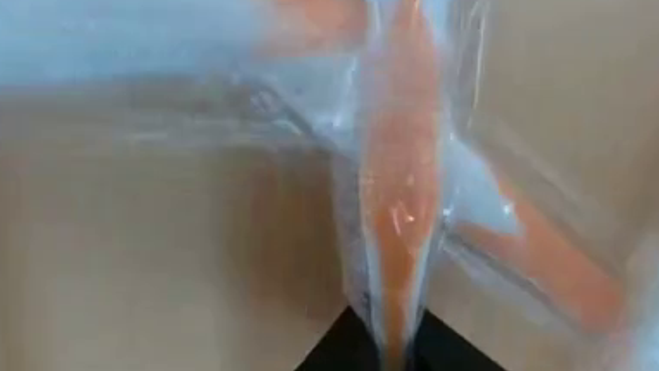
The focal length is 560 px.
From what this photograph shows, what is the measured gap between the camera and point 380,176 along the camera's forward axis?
0.327ft

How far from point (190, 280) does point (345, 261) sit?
0.03 m

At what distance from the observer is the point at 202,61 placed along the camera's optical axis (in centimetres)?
8.9

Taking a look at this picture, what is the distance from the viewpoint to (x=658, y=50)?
0.334 ft

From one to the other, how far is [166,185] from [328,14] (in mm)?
38

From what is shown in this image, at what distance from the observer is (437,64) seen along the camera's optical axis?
9.5 cm

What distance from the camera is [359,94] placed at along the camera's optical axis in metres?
0.09

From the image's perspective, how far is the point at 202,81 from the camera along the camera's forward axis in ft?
0.30

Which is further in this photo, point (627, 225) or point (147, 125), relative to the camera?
point (627, 225)

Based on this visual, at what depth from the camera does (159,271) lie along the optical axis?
3.87 inches

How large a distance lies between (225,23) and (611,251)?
8.8 centimetres

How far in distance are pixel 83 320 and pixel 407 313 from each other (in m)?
0.06

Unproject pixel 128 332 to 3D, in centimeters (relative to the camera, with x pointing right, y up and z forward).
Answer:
(-3.7, -2.7, 10.1)

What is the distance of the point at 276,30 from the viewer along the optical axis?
0.292 feet

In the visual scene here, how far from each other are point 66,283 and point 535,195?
87 millimetres

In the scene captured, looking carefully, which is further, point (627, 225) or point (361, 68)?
point (627, 225)

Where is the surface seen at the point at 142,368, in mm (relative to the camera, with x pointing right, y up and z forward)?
(-36, -35, 105)

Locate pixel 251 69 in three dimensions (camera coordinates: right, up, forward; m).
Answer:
(-0.012, 0.018, 0.091)

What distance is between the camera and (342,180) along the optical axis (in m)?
0.10

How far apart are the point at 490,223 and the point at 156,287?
6.3cm
